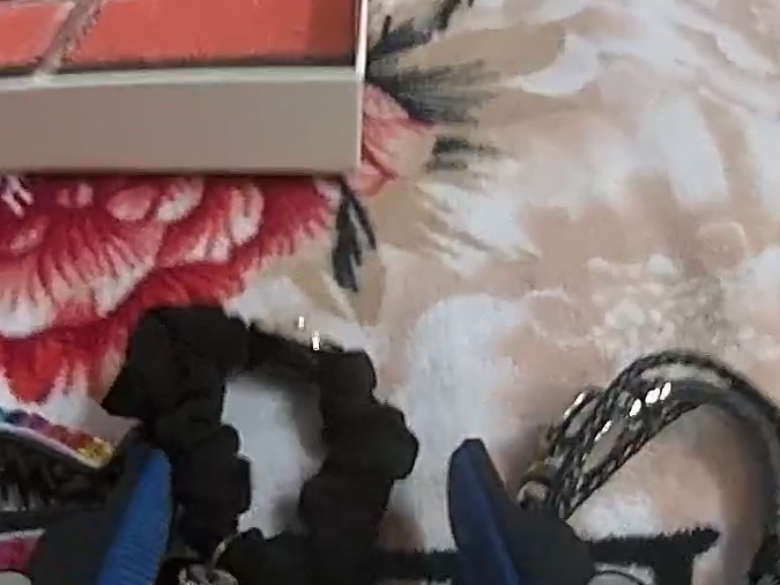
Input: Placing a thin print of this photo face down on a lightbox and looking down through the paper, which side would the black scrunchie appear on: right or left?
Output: Right
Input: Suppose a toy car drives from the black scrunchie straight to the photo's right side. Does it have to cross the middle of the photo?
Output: Yes
